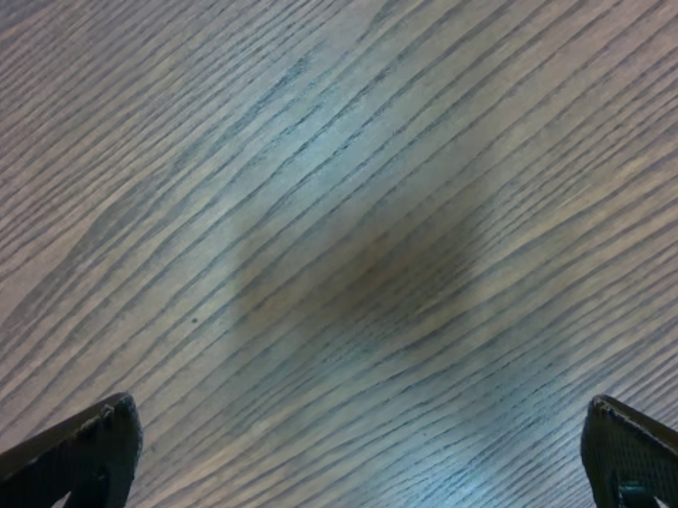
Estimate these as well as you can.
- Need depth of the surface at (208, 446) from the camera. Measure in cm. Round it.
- ~22 cm
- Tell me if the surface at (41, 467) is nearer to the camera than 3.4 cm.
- Nope
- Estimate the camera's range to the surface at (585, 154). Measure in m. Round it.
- ~0.19 m
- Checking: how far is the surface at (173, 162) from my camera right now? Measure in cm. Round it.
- ~20 cm
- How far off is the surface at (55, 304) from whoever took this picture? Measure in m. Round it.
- ~0.21 m
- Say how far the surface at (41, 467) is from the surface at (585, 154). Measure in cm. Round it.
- ~21 cm
